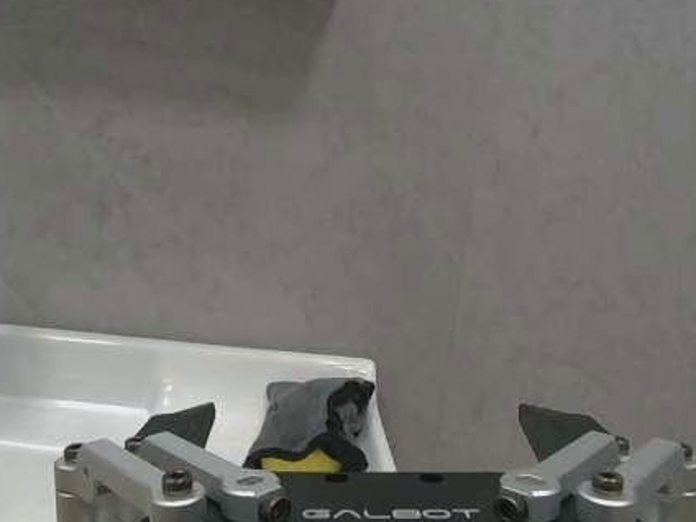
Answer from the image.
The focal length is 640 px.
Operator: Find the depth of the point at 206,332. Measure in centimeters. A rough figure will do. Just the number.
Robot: 66
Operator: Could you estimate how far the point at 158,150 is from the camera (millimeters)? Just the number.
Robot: 627
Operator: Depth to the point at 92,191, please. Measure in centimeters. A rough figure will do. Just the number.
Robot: 63
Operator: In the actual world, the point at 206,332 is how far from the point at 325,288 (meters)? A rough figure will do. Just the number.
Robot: 0.13
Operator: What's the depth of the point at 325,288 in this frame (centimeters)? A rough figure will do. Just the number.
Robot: 67
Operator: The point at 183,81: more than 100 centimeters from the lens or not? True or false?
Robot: false
